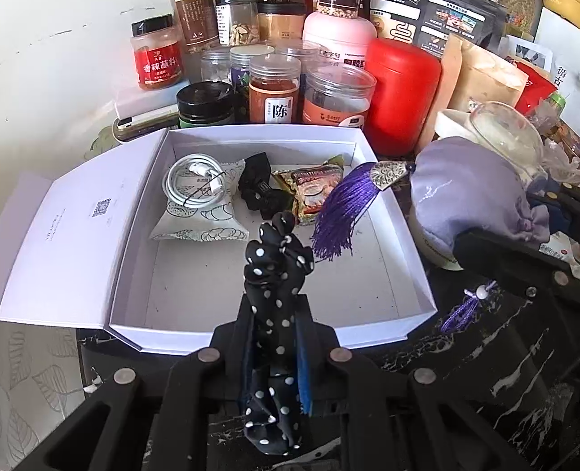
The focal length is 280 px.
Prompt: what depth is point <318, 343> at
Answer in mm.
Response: 87 mm

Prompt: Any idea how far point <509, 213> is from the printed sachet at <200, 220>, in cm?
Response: 21.9 cm

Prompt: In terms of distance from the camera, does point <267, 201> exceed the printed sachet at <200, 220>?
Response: yes

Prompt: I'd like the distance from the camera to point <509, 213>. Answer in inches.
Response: 3.4 in

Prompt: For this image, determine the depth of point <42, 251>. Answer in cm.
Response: 20.2 cm

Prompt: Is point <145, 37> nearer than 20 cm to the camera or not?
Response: no

